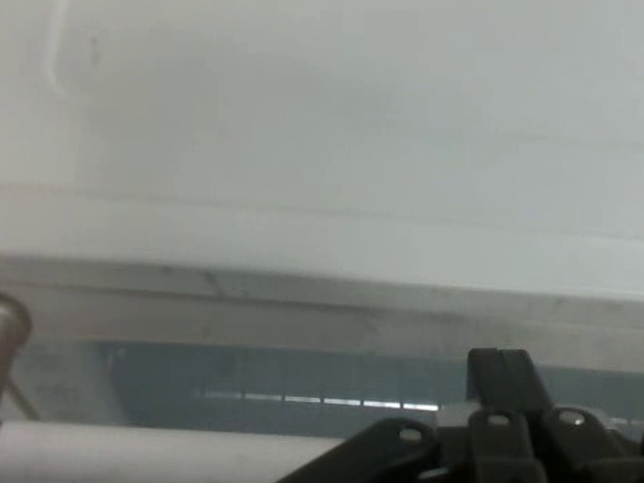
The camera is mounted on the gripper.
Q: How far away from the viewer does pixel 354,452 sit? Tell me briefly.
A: Close to 12.7 cm.
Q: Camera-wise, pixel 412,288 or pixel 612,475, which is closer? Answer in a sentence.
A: Pretty sure it's pixel 612,475.
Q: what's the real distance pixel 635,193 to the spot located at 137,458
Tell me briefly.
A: About 16.1 cm, straight-line.
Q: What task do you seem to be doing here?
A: Possibly reaching for a handle
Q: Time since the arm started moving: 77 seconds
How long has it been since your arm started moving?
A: 77 seconds
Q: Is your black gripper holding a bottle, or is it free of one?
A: It is free of any bottle.
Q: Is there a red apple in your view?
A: No, there is no red apple in view.
